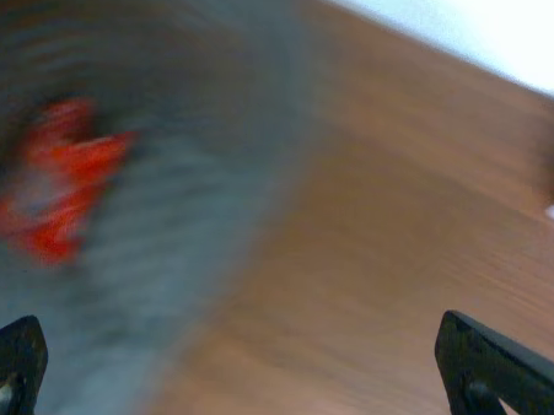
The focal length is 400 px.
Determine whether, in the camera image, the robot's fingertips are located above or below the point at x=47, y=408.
The robot's fingertips appear above the point at x=47, y=408 in the camera image.

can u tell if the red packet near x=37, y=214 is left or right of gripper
From what I can see, left.

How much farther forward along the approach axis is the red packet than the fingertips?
I'd say 31.1 cm.

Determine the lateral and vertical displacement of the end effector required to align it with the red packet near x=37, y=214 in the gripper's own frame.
The gripper should go 22.7 cm left and 13.8 cm down.

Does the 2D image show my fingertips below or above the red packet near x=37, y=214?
In the 2D image, the fingertips are below the red packet near x=37, y=214.

